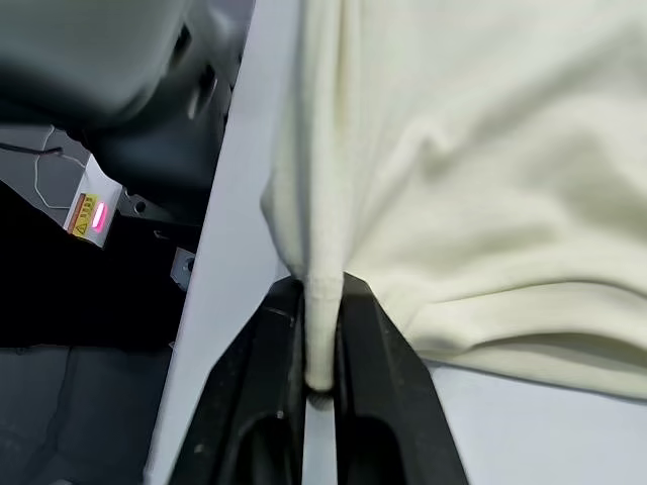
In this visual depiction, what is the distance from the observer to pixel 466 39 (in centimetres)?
11.5

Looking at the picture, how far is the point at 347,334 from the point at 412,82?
9.7 centimetres

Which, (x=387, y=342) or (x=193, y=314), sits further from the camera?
(x=193, y=314)

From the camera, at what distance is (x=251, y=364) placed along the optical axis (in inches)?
2.36

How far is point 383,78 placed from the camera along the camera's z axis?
0.358 ft

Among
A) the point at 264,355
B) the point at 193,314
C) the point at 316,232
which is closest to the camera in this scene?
the point at 264,355

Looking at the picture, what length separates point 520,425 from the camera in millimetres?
96

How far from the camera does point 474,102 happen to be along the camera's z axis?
109mm

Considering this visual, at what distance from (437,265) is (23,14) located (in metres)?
0.123

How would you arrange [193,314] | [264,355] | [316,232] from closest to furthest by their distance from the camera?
1. [264,355]
2. [316,232]
3. [193,314]

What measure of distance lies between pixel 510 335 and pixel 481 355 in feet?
0.034

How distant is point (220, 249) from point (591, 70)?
6.12 inches

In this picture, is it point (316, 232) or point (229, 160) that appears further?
point (229, 160)

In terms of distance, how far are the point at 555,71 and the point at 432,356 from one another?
0.363ft

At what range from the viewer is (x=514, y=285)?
99mm

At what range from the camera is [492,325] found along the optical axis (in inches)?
3.77

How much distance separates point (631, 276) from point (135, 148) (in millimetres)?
217

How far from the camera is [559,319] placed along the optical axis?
9.5 cm

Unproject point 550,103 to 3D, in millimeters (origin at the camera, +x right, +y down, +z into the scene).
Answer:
(81, -56, 109)

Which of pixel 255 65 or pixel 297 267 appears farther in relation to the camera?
pixel 255 65

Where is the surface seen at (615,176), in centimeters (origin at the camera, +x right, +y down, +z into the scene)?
(9.7, -2.8, 10.2)

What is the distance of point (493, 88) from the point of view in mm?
109

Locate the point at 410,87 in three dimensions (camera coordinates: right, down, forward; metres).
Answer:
(0.031, -0.062, 0.111)
